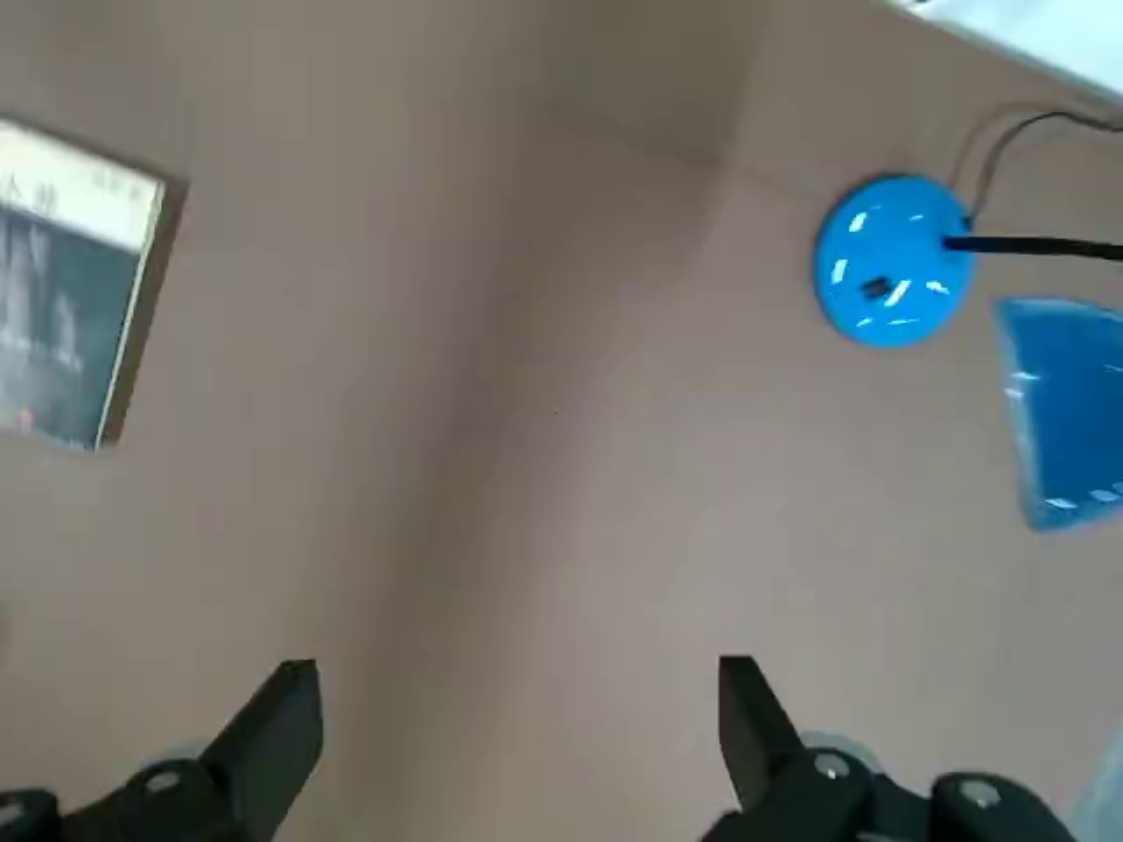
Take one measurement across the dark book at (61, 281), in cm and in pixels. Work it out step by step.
True size ≈ 21.6 cm
Edges: (25, 431), (95, 146)
Apparent size = √((95 - 25)² + (431 - 146)²) = 293 px
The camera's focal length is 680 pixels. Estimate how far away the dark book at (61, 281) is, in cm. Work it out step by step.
Distance from the camera = focal length × true size / apparent size = 680 × 21.6 / 293 = 50.1 cm
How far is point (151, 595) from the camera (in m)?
0.559
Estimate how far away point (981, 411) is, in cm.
61.2
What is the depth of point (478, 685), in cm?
61.5
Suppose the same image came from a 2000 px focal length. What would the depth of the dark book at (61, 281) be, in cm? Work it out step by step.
Distance from the camera = focal length × true size / apparent size = 2000 × 21.6 / 293 = 147.4 cm
